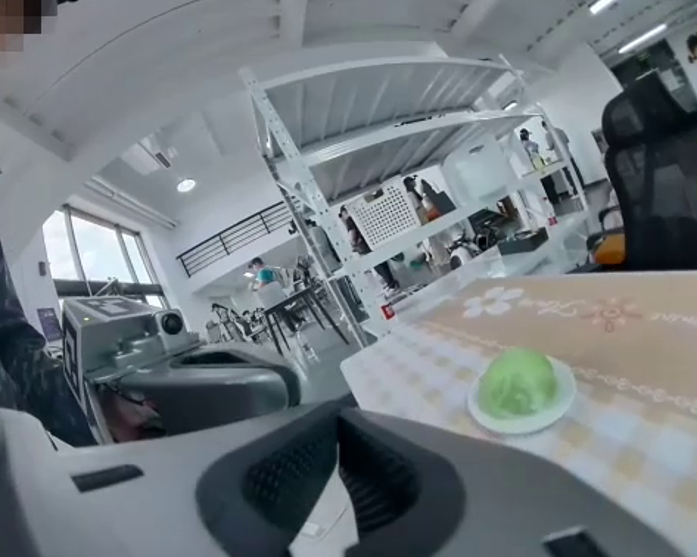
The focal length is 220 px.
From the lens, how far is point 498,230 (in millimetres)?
1931

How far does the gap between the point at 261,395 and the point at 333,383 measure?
1.708 meters

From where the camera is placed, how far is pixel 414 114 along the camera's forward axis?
1569 millimetres

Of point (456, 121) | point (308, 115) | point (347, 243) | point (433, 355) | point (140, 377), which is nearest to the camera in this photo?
point (140, 377)

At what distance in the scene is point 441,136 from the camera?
3.668 feet

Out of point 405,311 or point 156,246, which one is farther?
point 156,246

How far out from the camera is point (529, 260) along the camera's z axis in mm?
988

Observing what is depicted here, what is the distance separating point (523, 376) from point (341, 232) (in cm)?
64.8

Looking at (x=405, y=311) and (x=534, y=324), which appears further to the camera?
(x=405, y=311)

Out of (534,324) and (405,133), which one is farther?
(405,133)

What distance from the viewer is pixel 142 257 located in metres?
4.683

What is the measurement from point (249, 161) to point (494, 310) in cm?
731.4

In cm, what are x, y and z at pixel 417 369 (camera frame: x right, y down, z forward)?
(15.4, 19.9, 45.8)

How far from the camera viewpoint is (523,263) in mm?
989

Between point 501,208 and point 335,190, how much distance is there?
5.082 m

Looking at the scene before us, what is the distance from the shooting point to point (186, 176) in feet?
16.610

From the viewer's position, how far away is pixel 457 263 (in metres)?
1.960

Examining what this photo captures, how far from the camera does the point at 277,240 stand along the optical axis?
6.447 m

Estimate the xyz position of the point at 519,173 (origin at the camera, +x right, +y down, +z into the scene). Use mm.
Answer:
(1529, -959, 1637)

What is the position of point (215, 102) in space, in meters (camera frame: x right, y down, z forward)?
(-2.794, -3.843, 3.669)

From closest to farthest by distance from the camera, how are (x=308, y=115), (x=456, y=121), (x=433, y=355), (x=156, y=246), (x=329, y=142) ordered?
1. (x=433, y=355)
2. (x=456, y=121)
3. (x=308, y=115)
4. (x=329, y=142)
5. (x=156, y=246)

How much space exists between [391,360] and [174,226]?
7595 mm

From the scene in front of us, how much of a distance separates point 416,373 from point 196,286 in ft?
23.513
